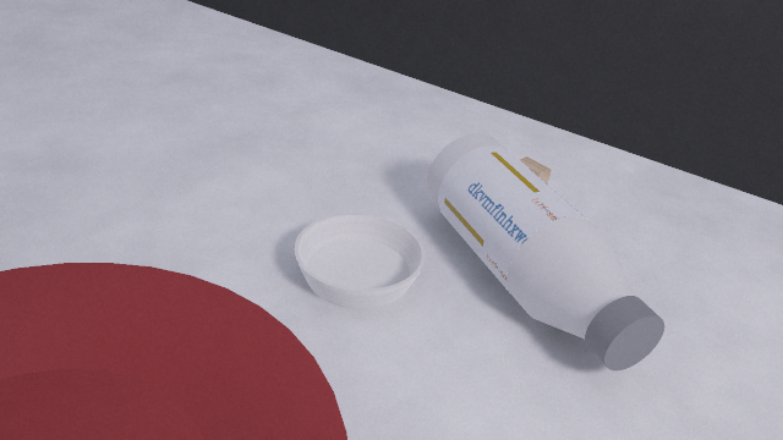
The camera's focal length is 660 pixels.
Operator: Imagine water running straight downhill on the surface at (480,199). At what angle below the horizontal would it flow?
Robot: about 55 deg
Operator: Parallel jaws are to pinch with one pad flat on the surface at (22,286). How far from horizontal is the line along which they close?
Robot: about 66 deg
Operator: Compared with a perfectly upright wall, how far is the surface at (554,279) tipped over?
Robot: about 28 deg
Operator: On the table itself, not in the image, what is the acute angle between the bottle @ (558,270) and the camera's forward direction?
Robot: about 27 deg
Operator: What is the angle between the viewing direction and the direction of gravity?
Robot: about 56 deg
